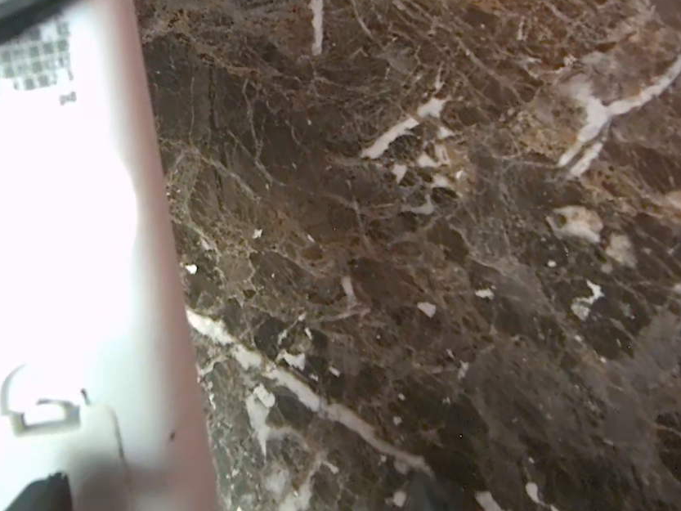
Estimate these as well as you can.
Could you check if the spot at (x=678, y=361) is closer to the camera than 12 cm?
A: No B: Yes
A
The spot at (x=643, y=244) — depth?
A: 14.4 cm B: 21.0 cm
B
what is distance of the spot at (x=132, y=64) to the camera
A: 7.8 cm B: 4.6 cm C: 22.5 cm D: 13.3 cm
A
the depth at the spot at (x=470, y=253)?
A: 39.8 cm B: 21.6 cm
B
